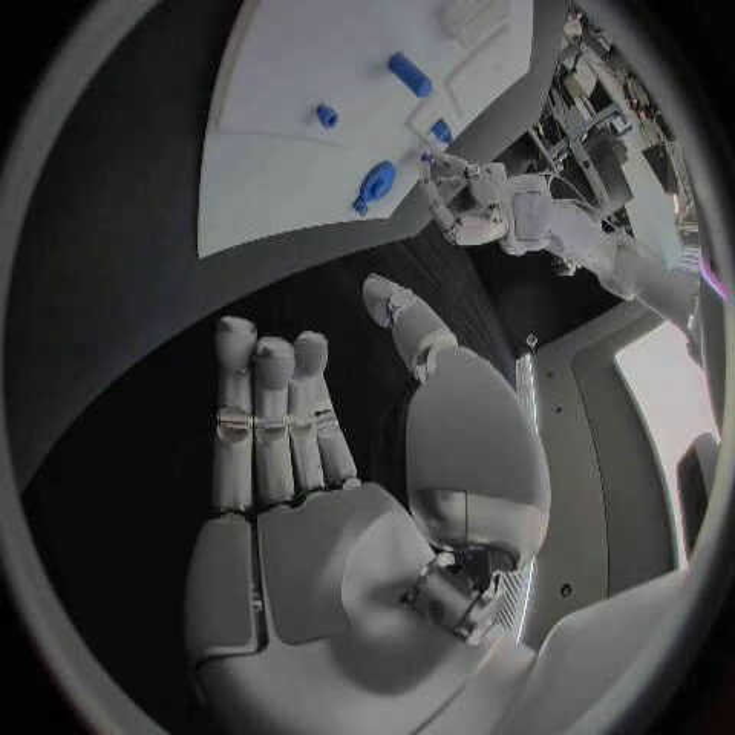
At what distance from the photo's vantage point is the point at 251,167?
0.413ft

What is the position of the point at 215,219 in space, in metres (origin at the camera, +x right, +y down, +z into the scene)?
(-0.133, -0.107, 0.140)

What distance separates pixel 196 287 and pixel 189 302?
22 millimetres

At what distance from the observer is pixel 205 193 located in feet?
0.367

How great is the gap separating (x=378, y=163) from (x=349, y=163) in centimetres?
6.0

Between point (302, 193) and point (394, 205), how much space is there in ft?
0.910

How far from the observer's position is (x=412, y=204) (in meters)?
0.473

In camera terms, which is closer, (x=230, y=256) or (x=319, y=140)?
(x=319, y=140)

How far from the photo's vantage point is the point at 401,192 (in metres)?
0.361

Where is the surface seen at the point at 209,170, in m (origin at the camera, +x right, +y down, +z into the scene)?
(-0.113, -0.116, 0.099)

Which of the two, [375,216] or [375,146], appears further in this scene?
[375,216]

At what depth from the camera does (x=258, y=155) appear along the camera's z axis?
12.0 centimetres

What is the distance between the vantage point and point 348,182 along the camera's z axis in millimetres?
239

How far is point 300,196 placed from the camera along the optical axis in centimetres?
20.3

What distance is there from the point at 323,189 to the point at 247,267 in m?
0.132

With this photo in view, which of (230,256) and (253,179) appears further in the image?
(230,256)

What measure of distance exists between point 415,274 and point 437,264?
0.426 meters

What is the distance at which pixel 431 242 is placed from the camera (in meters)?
1.713

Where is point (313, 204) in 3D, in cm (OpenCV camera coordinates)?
(-6.4, -17.0, 23.2)

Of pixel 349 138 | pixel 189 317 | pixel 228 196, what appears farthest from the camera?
pixel 189 317

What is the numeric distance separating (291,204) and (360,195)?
0.410 feet

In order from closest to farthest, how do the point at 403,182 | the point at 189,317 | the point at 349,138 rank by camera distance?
the point at 349,138 < the point at 189,317 < the point at 403,182

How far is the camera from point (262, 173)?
140mm
